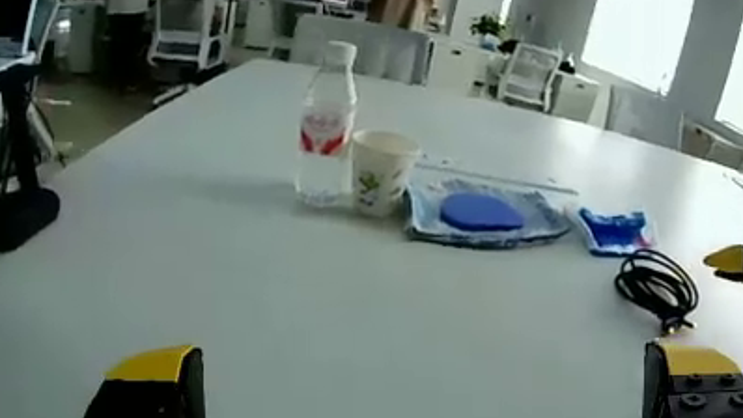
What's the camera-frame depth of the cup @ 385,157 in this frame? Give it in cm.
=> About 39.9 cm
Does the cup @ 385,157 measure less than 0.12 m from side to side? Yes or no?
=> Yes
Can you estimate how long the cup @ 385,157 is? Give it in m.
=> About 0.095 m
